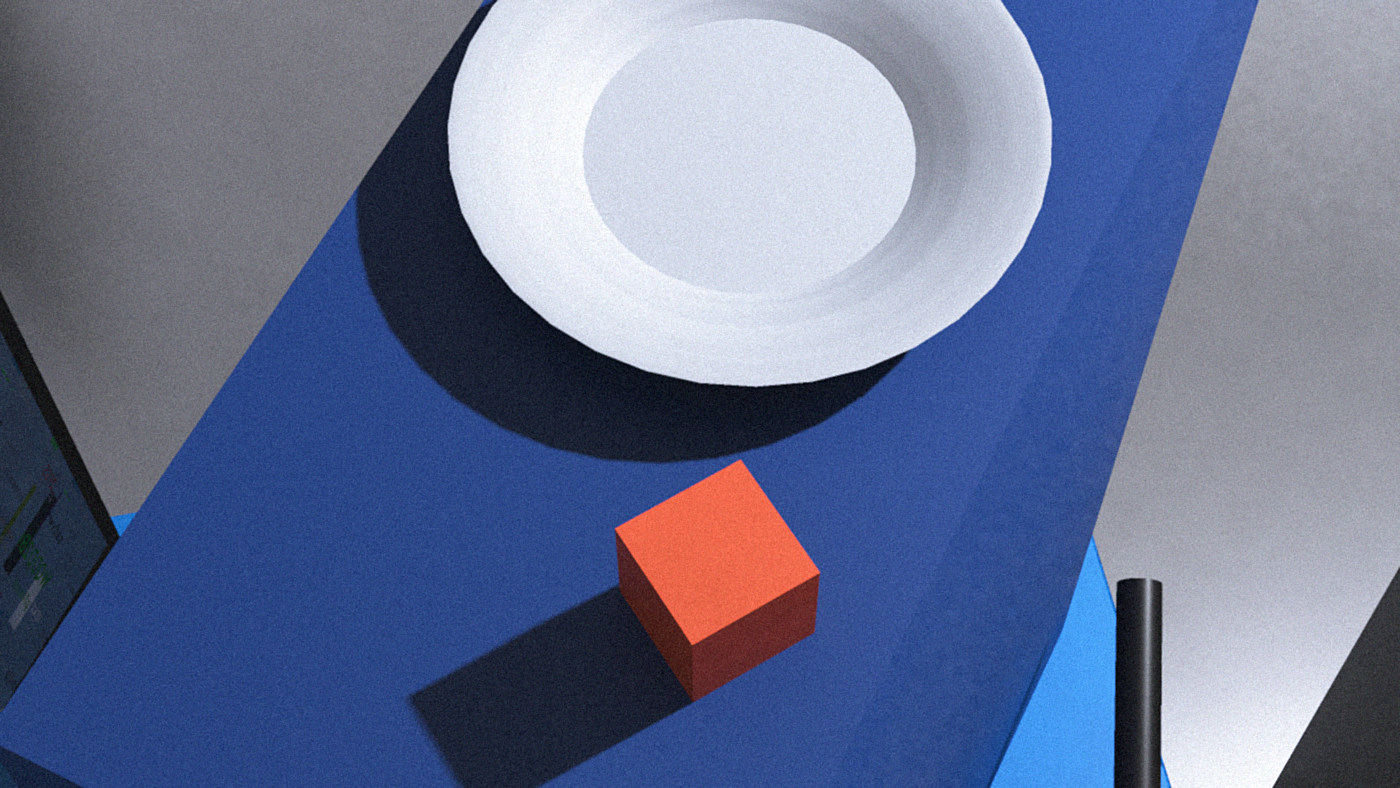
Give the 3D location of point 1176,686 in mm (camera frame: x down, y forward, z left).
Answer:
(269, 2246, -439)

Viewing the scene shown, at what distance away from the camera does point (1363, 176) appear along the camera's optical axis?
2.521m

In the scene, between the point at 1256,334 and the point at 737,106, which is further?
the point at 1256,334

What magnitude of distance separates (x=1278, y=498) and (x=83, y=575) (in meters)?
1.469

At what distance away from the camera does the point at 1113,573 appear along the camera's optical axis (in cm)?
230.2

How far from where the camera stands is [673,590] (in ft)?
1.826

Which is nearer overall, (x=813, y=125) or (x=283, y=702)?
(x=283, y=702)

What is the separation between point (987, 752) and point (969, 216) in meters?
0.510

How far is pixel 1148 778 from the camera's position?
1124 millimetres

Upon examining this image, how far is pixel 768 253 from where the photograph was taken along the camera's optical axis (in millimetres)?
637

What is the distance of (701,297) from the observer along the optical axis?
628 mm

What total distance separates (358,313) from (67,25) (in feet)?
6.925

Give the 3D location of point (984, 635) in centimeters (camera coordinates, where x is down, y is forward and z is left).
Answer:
(8.1, 81.6, -9.5)

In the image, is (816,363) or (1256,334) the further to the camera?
(1256,334)

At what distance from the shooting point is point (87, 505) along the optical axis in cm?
111.2

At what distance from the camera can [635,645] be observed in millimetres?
587

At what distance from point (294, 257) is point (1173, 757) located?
3.279 ft
